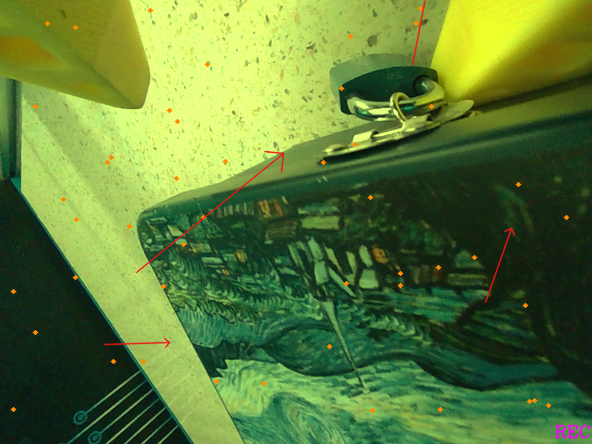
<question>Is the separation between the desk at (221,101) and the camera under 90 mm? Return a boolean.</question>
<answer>false</answer>
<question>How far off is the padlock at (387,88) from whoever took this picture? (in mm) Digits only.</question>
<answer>89</answer>
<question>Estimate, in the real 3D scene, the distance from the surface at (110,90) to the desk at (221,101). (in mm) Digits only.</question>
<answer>99</answer>
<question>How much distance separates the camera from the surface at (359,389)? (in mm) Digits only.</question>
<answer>75</answer>
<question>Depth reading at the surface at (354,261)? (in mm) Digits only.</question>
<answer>61</answer>
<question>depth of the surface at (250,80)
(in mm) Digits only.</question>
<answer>155</answer>
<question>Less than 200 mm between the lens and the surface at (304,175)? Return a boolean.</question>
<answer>true</answer>
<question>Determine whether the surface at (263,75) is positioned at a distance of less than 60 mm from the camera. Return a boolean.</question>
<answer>false</answer>
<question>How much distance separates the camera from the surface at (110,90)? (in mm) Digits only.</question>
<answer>77</answer>
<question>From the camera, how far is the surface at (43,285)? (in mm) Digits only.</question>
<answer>542</answer>
